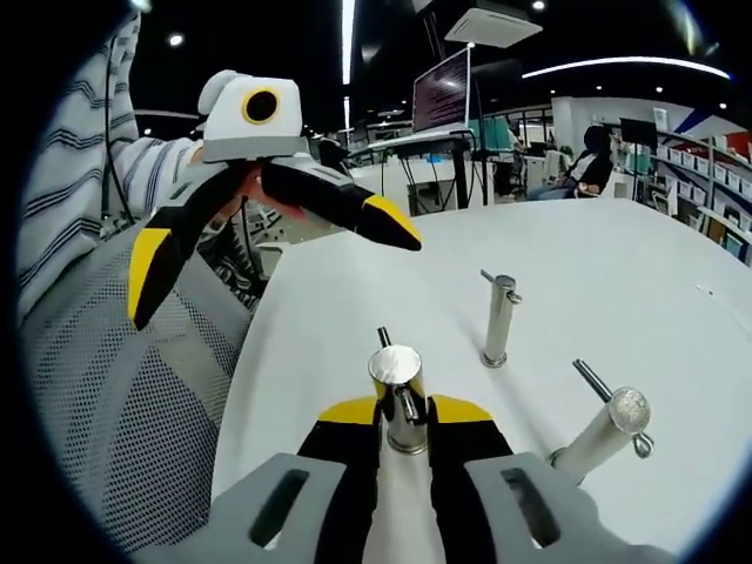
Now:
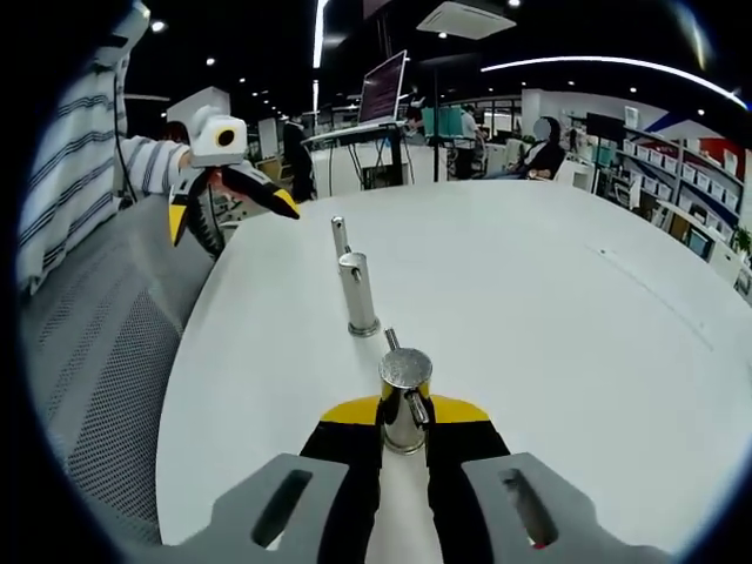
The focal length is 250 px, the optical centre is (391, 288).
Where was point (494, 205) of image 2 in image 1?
[596, 234]
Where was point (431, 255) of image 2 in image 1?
[586, 321]
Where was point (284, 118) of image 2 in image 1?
[318, 136]
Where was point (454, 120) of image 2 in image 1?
[500, 132]
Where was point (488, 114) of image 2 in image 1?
[521, 125]
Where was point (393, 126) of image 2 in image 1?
[468, 133]
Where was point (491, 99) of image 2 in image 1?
[522, 110]
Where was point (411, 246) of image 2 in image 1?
[556, 305]
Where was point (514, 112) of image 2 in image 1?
[545, 122]
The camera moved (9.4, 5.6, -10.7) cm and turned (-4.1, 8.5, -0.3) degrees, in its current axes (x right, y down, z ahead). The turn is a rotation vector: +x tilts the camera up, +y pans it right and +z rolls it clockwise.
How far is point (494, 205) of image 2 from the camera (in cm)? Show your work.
In image 1: (596, 234)
Lens distortion: too large to triangulate
Depth by eye: about 47.1 cm
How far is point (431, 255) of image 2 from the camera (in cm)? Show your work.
In image 1: (586, 321)
Lens distortion: too large to triangulate
Depth by eye: about 30.0 cm
